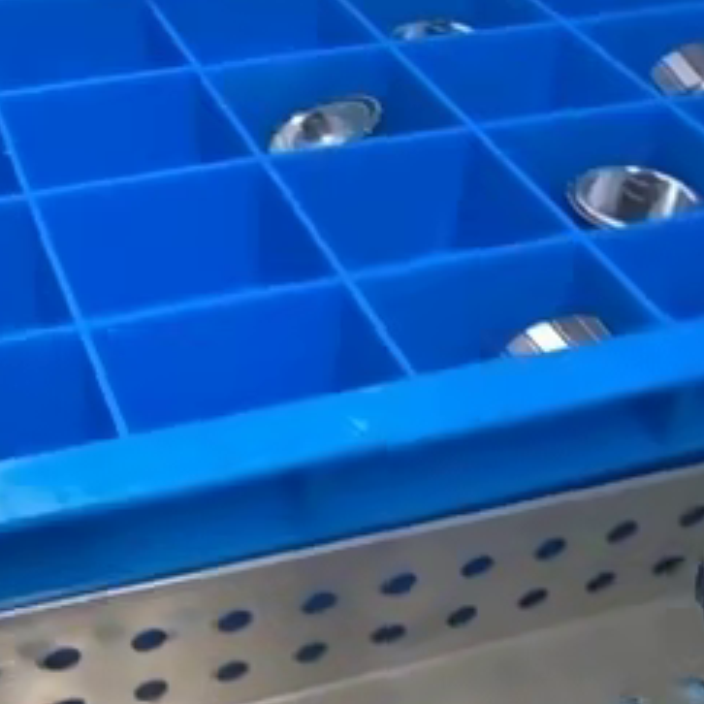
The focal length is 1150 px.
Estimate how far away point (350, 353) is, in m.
0.25
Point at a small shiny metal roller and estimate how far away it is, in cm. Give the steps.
Pixel: (338, 120)
Endpoints: (272, 135), (380, 113)
Apparent size = sqrt((380 - 272)**2 + (135 - 113)**2) = 110 px
True size ~ 3.0 cm
Distance from the camera = focal length * true size / apparent size = 1150 * 3.0 / 110 = 31.4 cm
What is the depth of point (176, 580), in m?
0.19
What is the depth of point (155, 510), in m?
0.19
